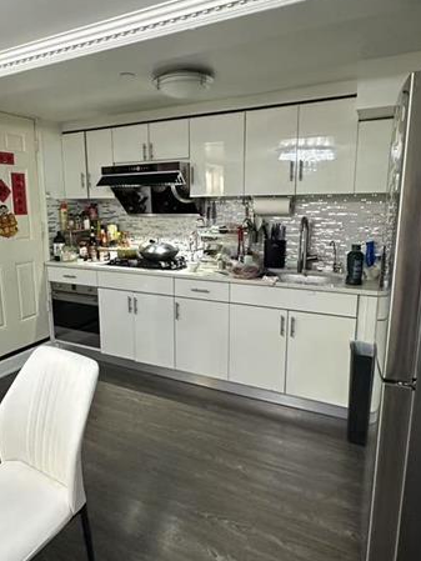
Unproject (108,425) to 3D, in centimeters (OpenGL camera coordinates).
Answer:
(-71, -98, -265)

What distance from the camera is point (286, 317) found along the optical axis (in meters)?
2.77

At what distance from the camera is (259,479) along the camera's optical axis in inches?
86.4

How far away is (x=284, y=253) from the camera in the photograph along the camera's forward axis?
10.7 feet

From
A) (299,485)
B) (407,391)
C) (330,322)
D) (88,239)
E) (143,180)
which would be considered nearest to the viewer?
(407,391)

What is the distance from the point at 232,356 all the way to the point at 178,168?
152 centimetres

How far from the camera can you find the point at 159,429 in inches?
104

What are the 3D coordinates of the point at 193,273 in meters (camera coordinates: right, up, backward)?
(-0.15, 0.06, -3.13)

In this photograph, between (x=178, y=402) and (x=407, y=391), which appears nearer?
(x=407, y=391)

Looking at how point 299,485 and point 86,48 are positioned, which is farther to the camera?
point 299,485

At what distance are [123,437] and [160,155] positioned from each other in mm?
2196

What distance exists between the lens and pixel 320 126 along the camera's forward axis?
2.78 meters

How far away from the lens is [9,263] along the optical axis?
11.1 feet

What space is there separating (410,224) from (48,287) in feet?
11.0

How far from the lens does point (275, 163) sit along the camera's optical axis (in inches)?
115

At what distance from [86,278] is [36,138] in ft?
4.61

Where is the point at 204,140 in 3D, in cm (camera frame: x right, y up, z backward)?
(-6, 112, -311)

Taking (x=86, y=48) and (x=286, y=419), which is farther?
(x=286, y=419)

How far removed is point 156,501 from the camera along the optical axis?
1.99 meters

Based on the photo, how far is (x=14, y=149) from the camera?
3335mm

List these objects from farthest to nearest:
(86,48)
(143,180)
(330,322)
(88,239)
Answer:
1. (88,239)
2. (143,180)
3. (330,322)
4. (86,48)

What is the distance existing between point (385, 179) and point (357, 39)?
3.13 feet

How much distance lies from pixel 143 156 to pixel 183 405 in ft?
6.76
